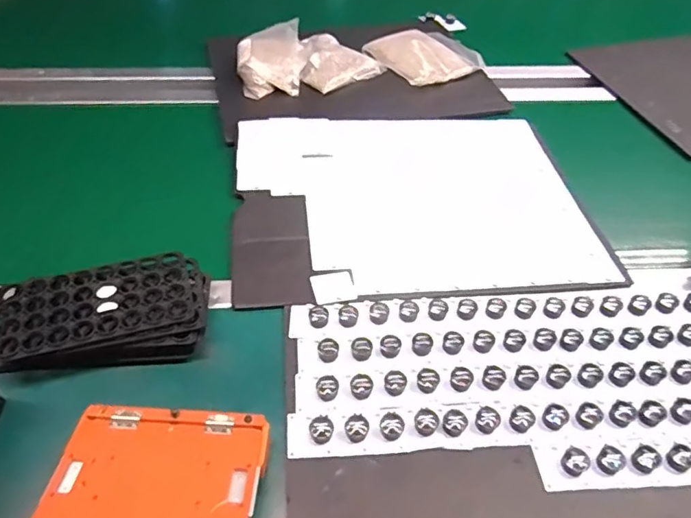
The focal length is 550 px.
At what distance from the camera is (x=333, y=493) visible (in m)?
0.487

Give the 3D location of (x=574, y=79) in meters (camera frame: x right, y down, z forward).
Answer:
(0.419, -0.331, 1.016)

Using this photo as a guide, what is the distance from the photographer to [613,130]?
35.85 inches

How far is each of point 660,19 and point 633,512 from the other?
1462 mm

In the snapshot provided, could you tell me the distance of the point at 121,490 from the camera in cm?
42.8

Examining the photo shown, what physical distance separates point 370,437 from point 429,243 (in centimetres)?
28.4

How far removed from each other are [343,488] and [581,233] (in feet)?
1.535

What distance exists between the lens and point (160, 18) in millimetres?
1301

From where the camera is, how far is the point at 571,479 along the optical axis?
0.504 meters

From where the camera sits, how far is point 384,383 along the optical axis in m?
0.553

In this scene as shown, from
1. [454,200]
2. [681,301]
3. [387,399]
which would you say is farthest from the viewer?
[454,200]

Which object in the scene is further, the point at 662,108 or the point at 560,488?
the point at 662,108

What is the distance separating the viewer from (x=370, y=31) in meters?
1.119

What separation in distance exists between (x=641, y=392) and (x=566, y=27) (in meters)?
1.212

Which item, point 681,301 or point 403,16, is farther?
point 403,16

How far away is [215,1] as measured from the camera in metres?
1.320

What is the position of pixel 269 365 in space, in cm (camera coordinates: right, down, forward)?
(-8.0, 11.2, 57.2)

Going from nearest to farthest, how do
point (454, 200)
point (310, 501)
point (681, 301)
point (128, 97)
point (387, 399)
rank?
point (310, 501), point (387, 399), point (681, 301), point (454, 200), point (128, 97)

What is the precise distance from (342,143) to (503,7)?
2.769 feet

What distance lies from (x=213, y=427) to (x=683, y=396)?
46.4 cm

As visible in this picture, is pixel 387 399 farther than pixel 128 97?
No

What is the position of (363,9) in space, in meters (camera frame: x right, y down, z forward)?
(0.044, -0.637, 1.387)

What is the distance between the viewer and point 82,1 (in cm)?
123.0
